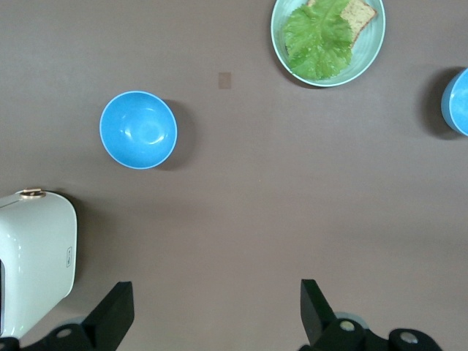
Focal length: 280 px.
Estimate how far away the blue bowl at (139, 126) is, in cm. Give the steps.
Real size ≈ 13.5 cm
Edges: (133, 167), (144, 91)
Apparent size = √((144 - 133)² + (167 - 91)²) = 77 px
Distance from the camera = focal length × real size / apparent size = 280 × 13.5 / 77 = 49.1 cm
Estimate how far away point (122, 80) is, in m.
0.527
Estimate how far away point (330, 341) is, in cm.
9.5
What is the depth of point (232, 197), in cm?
56.9
